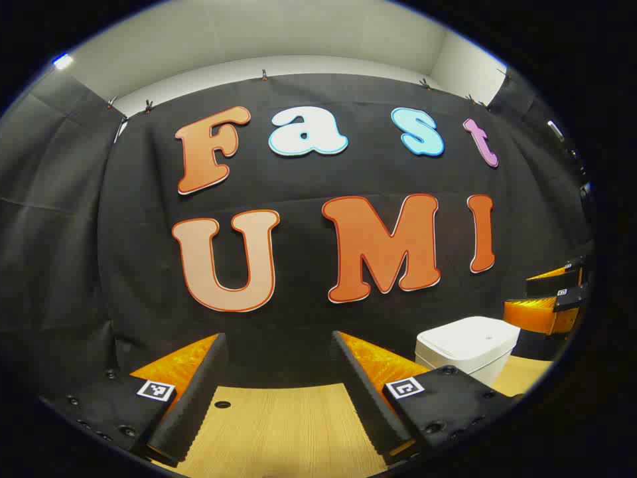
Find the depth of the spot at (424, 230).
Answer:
approx. 0.550 metres
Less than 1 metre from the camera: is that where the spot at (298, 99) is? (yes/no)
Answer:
yes
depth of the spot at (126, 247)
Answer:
approx. 0.476 metres
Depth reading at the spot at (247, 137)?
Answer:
approx. 0.546 metres
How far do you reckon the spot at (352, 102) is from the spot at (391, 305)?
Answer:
approx. 0.719 metres
